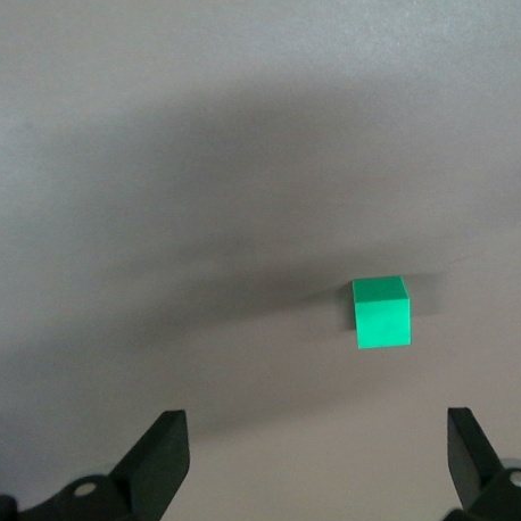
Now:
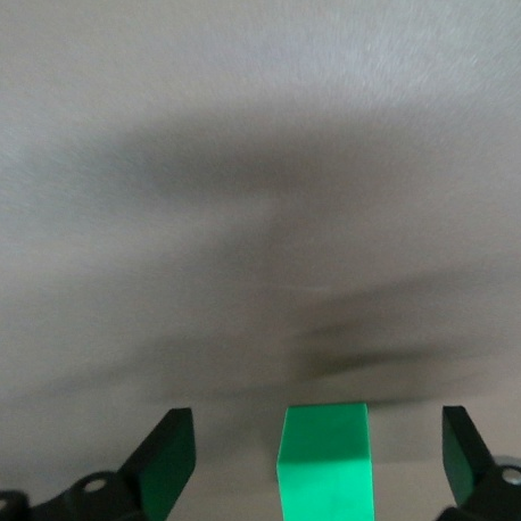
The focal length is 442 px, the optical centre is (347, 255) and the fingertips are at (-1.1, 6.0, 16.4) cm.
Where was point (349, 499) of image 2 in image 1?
[396, 324]
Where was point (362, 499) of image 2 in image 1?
[403, 324]
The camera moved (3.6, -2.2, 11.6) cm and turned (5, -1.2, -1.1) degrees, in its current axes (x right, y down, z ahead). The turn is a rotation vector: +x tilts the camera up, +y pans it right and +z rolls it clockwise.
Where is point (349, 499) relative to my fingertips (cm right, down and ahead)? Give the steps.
Match in image 1: (396, 324)
Lens distortion: small
Without the rotation = (396, 324) rotated by (-5, 1.2, 1.1) degrees = (405, 365)
Parallax in y = 365 - 499 = -134 px
Pixels from centre = 365 - 255 = 110 px
Depth = (focal length * move down - pixels from centre * move ahead) / parallax = (442 * (-2.2) - 110 * 11.6) / (-134) = (-972.4 - 1276) / (-134) = -2248.4 / (-134) = 16.8 cm
Right of the camera = (x - centre x) * depth / focal length = (349 - 347) * 16.8 / 442 = 0.1 cm
Down from the camera = (y - centre y) * depth / focal length = (499 - 255) * 16.8 / 442 = 9.3 cm
From the fingertips = (right, down, depth) - fingertips = (0.1, 9.3, 16.8) - (-1.1, 6.0, 16.4) = (1.2, 3.3, 0.4) cm
Is that point where the fingertips would close? no
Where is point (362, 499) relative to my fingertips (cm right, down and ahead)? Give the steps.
Match in image 1: (403, 324)
Lens distortion: small
Without the rotation = (403, 324) rotated by (-5, 1.2, 1.1) degrees = (412, 366)
Parallax in y = 366 - 499 = -133 px
Pixels from centre = 366 - 255 = 111 px
Depth = (focal length * move down - pixels from centre * move ahead) / parallax = (442 * (-2.2) - 111 * 11.6) / (-133) = (-972.4 - 1287.6) / (-133) = -2260 / (-133) = 17.0 cm
Right of the camera = (x - centre x) * depth / focal length = (362 - 347) * 17.0 / 442 = 0.6 cm
Down from the camera = (y - centre y) * depth / focal length = (499 - 255) * 17.0 / 442 = 9.4 cm
From the fingertips = (right, down, depth) - fingertips = (0.6, 9.4, 17.0) - (-1.1, 6.0, 16.4) = (1.7, 3.4, 0.6) cm
Is that point where the fingertips would close? no
